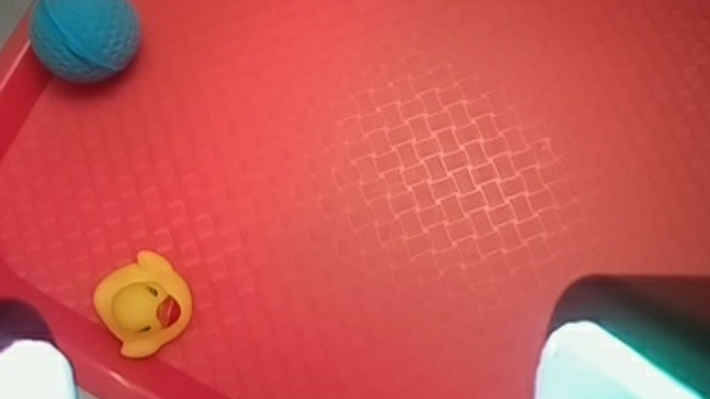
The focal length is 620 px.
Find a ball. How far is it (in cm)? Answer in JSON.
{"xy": [85, 27], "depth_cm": 23.1}
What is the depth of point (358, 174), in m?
0.237
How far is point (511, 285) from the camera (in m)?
0.223
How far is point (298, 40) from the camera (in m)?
0.255
